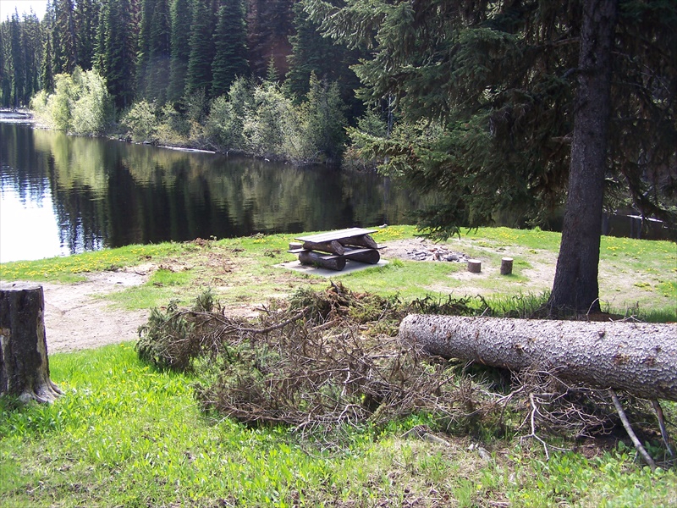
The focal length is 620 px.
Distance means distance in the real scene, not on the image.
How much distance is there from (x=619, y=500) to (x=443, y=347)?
9.30 ft

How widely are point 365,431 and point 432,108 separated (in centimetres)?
527

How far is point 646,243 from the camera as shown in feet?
70.1

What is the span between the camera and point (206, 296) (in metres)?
8.01

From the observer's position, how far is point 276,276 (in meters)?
14.4

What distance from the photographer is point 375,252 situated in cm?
1557

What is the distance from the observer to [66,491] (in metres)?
4.39

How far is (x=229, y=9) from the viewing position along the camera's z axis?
249 ft

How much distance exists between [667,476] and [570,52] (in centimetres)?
712

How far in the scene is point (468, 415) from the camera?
514 centimetres

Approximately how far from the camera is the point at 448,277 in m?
14.6

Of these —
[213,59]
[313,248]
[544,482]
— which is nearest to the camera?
[544,482]

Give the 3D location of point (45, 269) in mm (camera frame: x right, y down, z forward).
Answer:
(-7286, 389, 15430)

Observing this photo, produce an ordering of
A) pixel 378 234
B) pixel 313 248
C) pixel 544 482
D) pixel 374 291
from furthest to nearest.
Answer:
pixel 378 234 → pixel 313 248 → pixel 374 291 → pixel 544 482

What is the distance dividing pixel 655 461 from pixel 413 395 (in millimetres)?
1942

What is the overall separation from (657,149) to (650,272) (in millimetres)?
8165

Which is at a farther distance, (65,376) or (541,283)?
(541,283)

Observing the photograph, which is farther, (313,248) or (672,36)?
(313,248)

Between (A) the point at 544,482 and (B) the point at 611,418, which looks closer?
(A) the point at 544,482

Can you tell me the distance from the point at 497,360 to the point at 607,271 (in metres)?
11.2

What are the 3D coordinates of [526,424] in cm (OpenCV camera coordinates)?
(155, 141, 512)

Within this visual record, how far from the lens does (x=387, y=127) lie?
52.9 m

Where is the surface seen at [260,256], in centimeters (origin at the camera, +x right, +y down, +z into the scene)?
(-212, 8, 1684)
